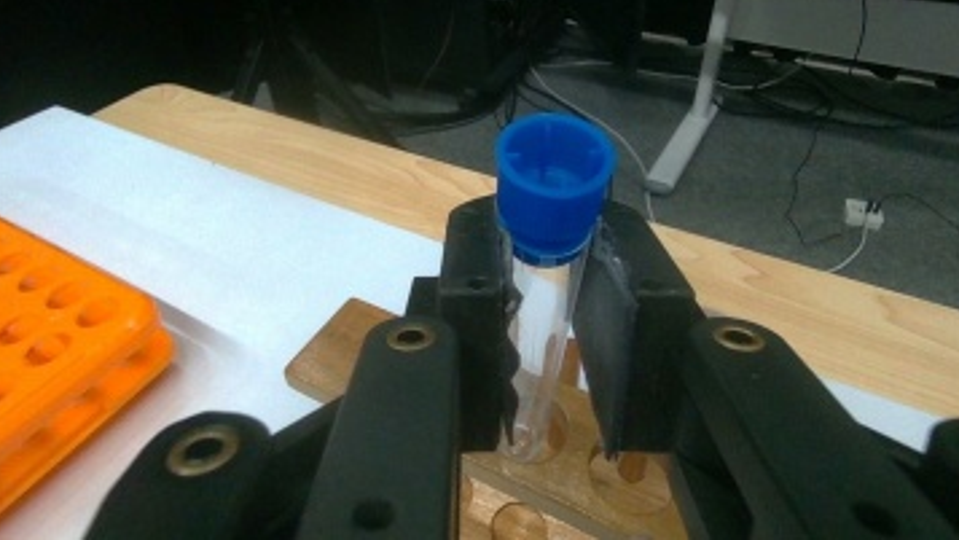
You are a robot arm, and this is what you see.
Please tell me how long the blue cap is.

~0.019m

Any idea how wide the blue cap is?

~0.012m

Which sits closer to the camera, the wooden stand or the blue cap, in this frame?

the blue cap

